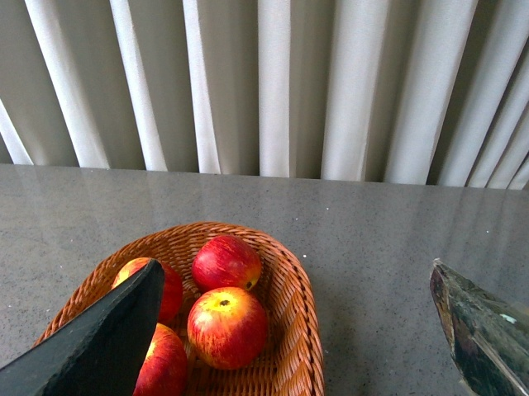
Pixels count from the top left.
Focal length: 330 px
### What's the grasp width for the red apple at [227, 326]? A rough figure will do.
7cm

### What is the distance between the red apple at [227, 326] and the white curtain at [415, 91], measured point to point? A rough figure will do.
53cm

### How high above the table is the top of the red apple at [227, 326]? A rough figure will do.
9cm

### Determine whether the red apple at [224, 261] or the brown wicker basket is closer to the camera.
the brown wicker basket

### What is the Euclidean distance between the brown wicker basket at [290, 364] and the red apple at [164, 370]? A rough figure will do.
10cm

